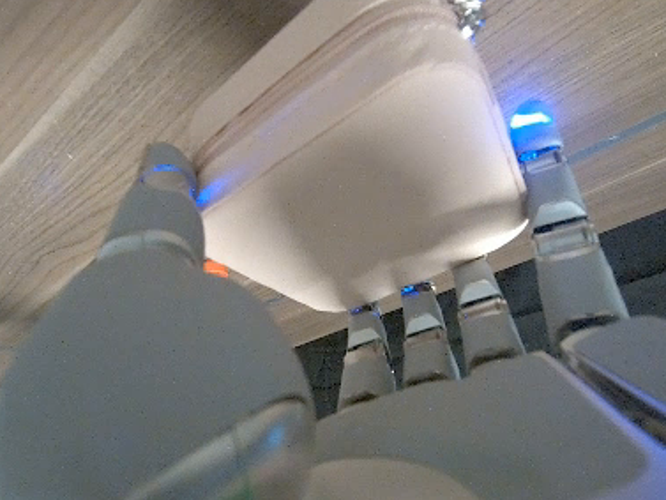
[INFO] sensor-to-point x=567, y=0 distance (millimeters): 277
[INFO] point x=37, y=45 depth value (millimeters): 216
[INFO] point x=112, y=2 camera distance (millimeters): 209
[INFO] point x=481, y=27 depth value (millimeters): 277
